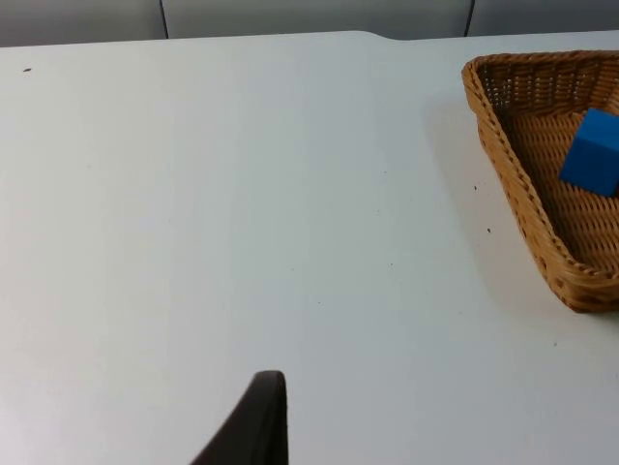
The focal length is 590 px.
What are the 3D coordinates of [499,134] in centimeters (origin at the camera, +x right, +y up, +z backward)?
(16.3, 9.5, -52.2)

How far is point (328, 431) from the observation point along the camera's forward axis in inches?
15.95

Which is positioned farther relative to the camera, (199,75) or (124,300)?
(199,75)

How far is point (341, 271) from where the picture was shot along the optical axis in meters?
0.496

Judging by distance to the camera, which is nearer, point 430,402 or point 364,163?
point 430,402

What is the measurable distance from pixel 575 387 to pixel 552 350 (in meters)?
0.032

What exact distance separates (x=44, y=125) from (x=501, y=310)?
0.485 meters

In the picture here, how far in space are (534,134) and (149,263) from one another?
39.7 cm

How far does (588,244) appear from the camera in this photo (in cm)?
50.5

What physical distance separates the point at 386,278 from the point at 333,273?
44 mm

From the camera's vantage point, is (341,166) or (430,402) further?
(341,166)

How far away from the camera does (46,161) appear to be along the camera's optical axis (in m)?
0.583

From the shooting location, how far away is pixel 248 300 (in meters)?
0.475

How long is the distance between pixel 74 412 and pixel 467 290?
0.309 meters

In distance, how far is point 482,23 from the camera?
0.796 meters

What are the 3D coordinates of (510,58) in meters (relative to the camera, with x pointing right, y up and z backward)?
(0.197, 0.184, -0.599)

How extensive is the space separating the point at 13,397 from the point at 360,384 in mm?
244

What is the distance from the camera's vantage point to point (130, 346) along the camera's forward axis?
0.447 metres

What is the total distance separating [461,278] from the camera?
494 mm

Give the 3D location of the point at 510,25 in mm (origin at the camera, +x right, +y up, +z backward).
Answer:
(264, 292, -804)

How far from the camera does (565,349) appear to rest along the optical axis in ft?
1.479
